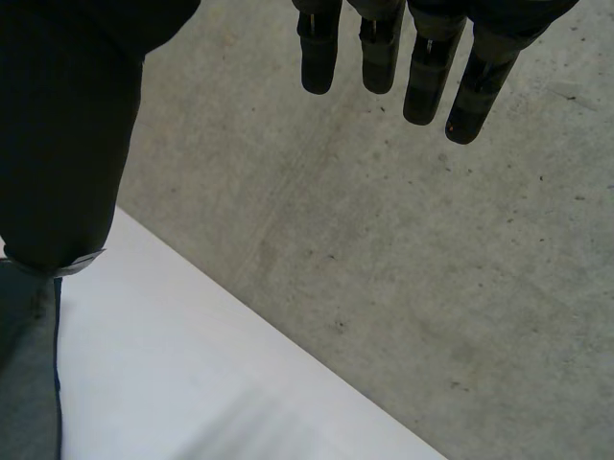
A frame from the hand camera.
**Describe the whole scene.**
Four black robotic fingers reach in from the top, and another large dark part of the hand fills the upper left. Behind them is a grey, concrete-like floor with small dark specks. A smooth white surface with a straight diagonal edge covers much of the lower left.

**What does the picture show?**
A black robotic hand is seen above a speckled grey floor, with a plain white surface at the lower left.

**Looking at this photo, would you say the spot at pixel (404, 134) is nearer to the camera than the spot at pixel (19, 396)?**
No

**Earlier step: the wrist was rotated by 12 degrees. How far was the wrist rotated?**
The wrist was rotated by 12 degrees.

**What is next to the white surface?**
The speckled grey floor is next to the white surface, along its diagonal edge.

